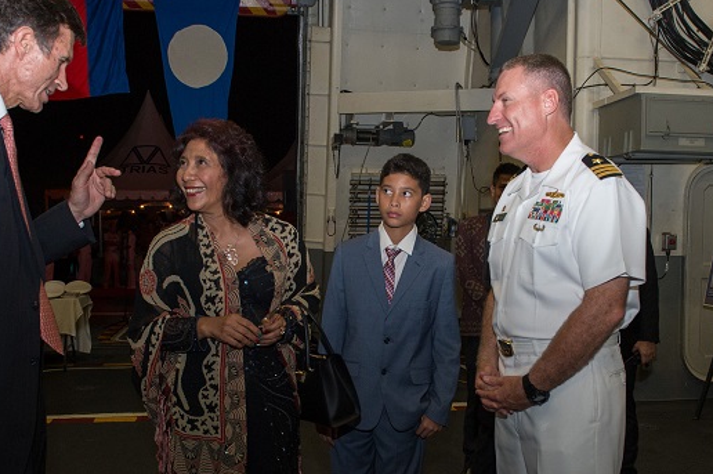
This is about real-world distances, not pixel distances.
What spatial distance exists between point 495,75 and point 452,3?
852 mm

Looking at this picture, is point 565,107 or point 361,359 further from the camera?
point 361,359

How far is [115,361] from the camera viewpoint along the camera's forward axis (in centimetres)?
949

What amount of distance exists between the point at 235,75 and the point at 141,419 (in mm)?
11719

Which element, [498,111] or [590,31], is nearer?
[498,111]

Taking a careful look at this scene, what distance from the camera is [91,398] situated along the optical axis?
742cm

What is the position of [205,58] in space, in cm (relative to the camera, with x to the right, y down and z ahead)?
(-158, -186, 874)

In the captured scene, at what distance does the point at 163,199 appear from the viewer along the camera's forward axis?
1374cm

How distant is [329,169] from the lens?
9.33 m

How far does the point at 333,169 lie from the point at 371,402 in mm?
6616

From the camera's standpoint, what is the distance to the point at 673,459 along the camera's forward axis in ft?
17.3

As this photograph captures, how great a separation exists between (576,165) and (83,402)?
235 inches

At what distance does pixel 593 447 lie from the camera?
2325 mm

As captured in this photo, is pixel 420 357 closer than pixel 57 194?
Yes

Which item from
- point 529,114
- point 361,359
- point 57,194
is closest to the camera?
point 529,114

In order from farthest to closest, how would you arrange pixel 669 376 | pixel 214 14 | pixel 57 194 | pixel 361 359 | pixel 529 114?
pixel 57 194
pixel 214 14
pixel 669 376
pixel 361 359
pixel 529 114

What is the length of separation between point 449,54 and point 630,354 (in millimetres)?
6074

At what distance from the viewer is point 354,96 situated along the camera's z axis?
8.88 metres

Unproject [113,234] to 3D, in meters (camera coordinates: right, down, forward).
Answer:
(-4.47, -0.03, 15.27)

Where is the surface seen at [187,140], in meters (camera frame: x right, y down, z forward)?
(-0.52, -0.30, 2.56)

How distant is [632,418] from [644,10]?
13.7 ft

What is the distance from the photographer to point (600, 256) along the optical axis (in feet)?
7.42

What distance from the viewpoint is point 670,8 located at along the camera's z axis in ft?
22.8
